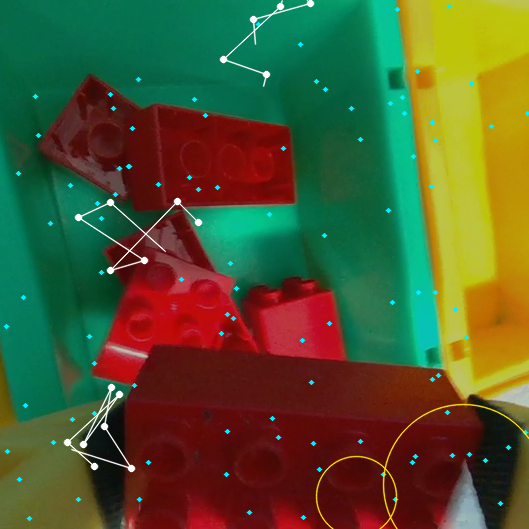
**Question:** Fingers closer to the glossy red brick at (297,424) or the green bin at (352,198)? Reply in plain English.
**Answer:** closer: the glossy red brick

